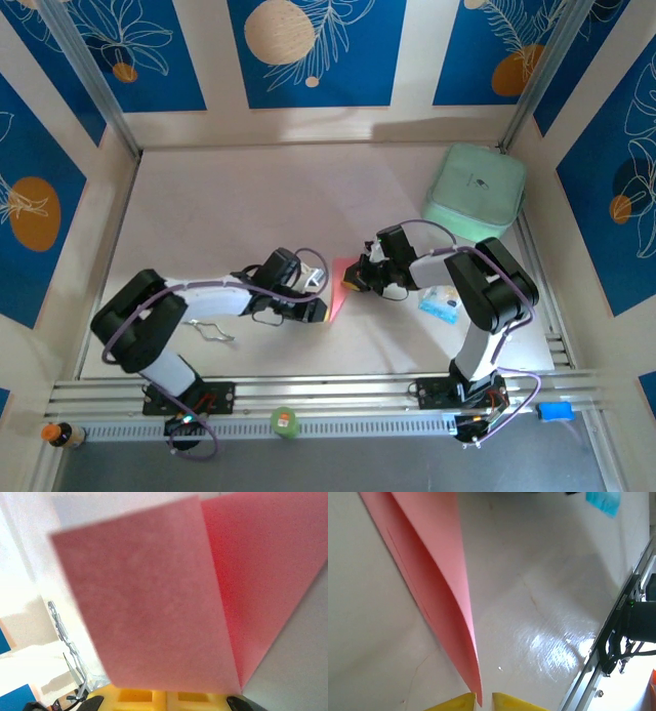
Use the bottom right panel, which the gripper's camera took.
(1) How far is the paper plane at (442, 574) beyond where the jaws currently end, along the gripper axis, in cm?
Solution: 3.6 cm in the pointing direction.
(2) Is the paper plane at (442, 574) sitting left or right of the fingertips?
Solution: Confirmed: left.
